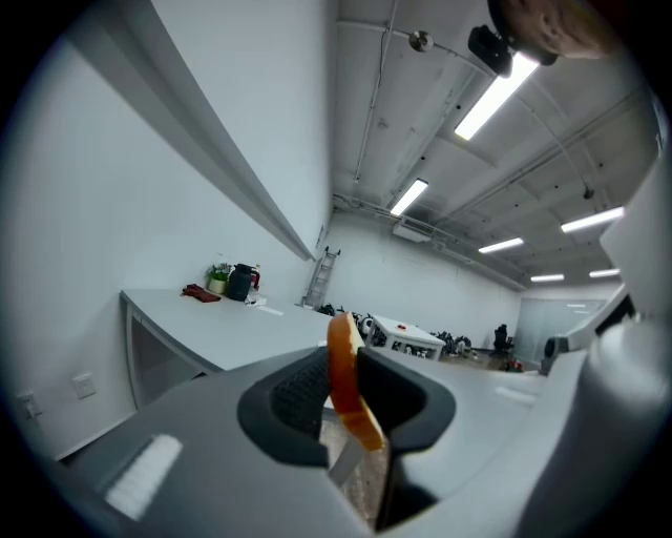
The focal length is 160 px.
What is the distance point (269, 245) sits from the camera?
4.990ft

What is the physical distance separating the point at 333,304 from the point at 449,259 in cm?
371.8

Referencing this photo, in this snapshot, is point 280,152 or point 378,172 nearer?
point 280,152

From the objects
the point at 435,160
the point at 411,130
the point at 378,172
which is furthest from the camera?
the point at 378,172

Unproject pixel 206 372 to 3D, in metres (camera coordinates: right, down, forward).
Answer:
(-0.327, 0.258, 0.282)

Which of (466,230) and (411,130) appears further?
(466,230)

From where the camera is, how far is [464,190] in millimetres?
2401

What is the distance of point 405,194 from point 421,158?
671 mm

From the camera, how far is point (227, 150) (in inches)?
21.69

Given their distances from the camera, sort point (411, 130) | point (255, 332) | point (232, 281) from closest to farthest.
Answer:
point (255, 332)
point (232, 281)
point (411, 130)

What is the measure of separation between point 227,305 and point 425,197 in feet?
12.460

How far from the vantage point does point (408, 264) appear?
13.570 feet

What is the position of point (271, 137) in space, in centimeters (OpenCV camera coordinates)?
(-39.2, -77.5, 73.1)

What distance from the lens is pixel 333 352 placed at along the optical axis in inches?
4.22

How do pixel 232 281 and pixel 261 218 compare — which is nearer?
pixel 232 281

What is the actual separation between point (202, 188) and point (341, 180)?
288.8 cm

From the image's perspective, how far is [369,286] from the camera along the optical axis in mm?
3998

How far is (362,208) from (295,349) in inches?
147.83

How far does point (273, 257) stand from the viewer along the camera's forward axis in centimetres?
169.7

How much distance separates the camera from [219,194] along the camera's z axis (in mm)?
701

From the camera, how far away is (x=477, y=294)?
4.090 meters

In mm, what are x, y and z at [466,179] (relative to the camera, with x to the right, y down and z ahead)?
(2280, -1595, 2129)

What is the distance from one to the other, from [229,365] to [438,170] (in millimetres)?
3371
